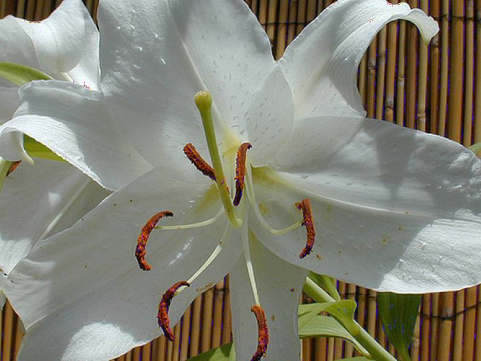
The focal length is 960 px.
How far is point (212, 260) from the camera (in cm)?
40.2
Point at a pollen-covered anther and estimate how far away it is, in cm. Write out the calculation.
Position in the image: (240, 171)
Edge pixels: (236, 205), (244, 143)
Span in the image = sqrt((244 - 236)^2 + (205 - 143)^2) = 63 px
Physical span ≈ 2.5 cm
Distance = focal length * physical span / span in the image = 960 * 2.5 / 63 = 38.1 cm
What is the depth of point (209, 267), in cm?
40.5
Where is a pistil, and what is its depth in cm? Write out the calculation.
Position in the image: (214, 153)
Edge pixels: (199, 91), (235, 227)
Span in the image = sqrt((235 - 199)^2 + (227 - 91)^2) = 141 px
Physical span ≈ 5.6 cm
Distance = focal length * physical span / span in the image = 960 * 5.6 / 141 = 38.1 cm
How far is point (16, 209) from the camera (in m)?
0.428
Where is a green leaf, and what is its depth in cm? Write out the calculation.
Position in the image: (328, 331)
Edge pixels: (299, 327), (367, 352)
Span in the image = sqrt((367 - 299)^2 + (352 - 327)^2) = 72 px
Physical span ≈ 4.0 cm
Distance = focal length * physical span / span in the image = 960 * 4.0 / 72 = 53.3 cm
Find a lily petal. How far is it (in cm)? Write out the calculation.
Position in the image: (110, 272)
Edge pixels: (19, 354), (217, 198)
Span in the image = sqrt((217 - 19)^2 + (354 - 198)^2) = 252 px
Physical span ≈ 10.3 cm
Distance = focal length * physical span / span in the image = 960 * 10.3 / 252 = 39.2 cm
